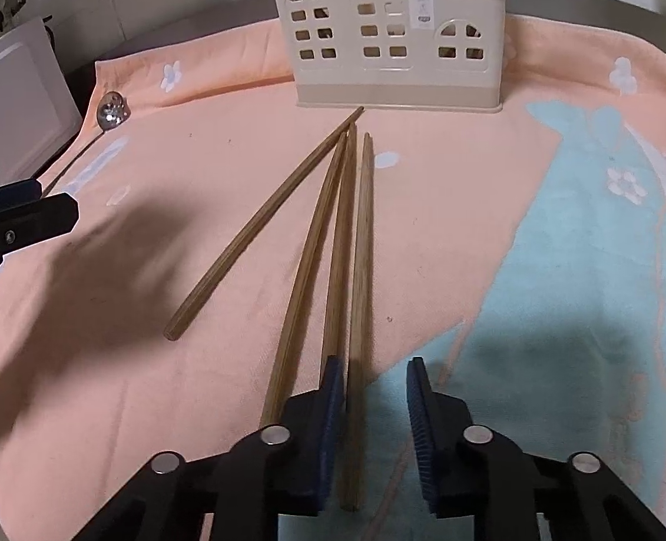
Question: From the camera's point of view, which is nearer: pixel column 337, row 453 or pixel column 599, row 236? Tell me briefly.
Answer: Going with pixel column 337, row 453.

Question: Could you figure out which of pixel column 625, row 236 and pixel column 503, row 420 is farther away? Answer in a sentence.
Answer: The more distant is pixel column 625, row 236.

Question: Work out how far pixel column 503, row 420 is from pixel column 625, row 236. Report lengths in m. Tell me briefly.
Answer: Close to 0.134 metres.

Question: Please determine how far apart pixel column 622, row 249 and pixel column 337, row 453 are. Report lengths in m. Tell me briefly.
Answer: About 0.176 metres apart.

Question: I'm trying to tell which is farther from the camera, pixel column 622, row 249 or pixel column 282, row 482. Tell me briefly.
Answer: Pixel column 622, row 249.

Question: What is the depth value of pixel column 639, row 484? Report lengths in m. Answer in a sentence.
Answer: That's 0.079 metres.

Question: Distance from pixel column 599, row 236 to pixel column 282, row 482? Report lengths in m. Tell me briefly.
Answer: ~0.193 metres

